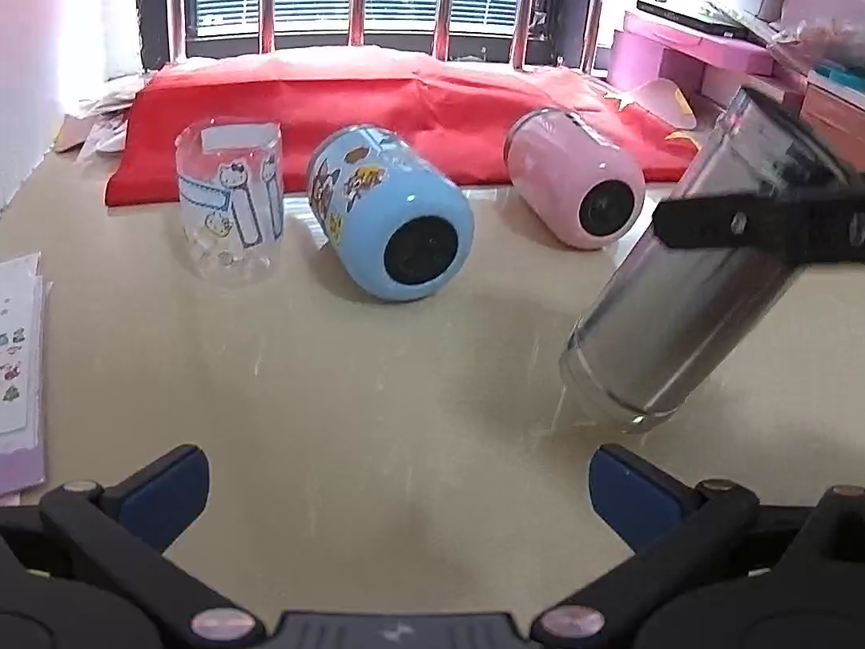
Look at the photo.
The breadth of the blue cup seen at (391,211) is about 76 mm.
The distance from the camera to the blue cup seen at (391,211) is 324 mm.
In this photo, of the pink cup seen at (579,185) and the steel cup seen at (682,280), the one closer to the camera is the steel cup.
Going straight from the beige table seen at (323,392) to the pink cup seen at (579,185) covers 226 mm.
